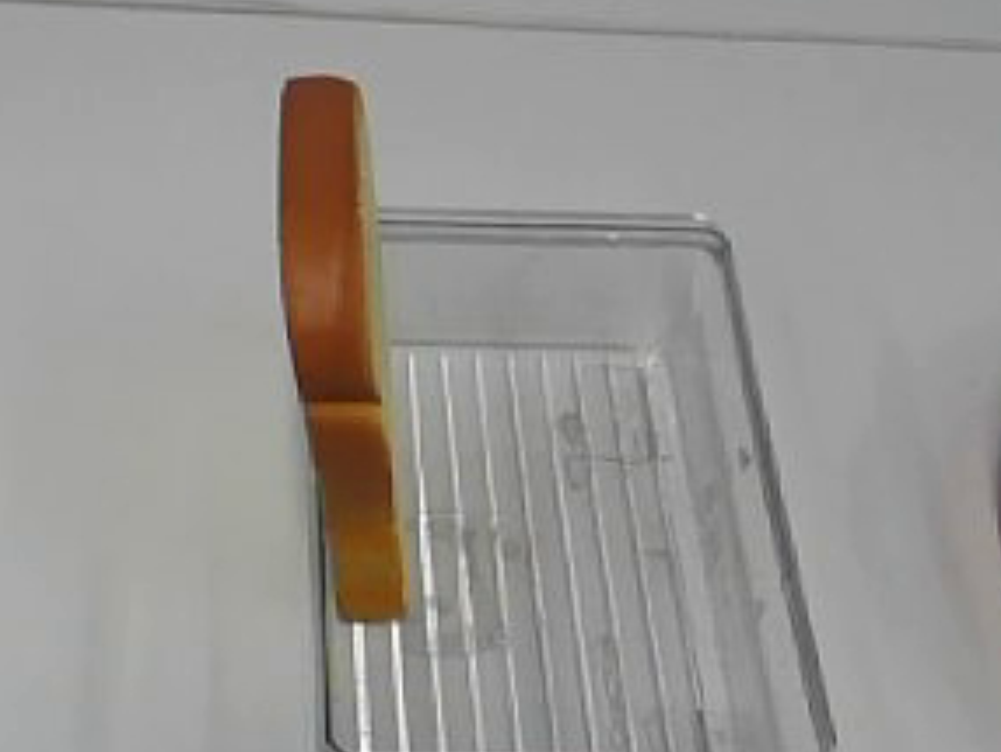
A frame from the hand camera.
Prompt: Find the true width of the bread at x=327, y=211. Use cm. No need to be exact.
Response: 2 cm

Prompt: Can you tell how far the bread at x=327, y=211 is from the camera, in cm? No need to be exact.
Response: 43 cm

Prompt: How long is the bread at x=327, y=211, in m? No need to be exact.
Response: 0.15 m

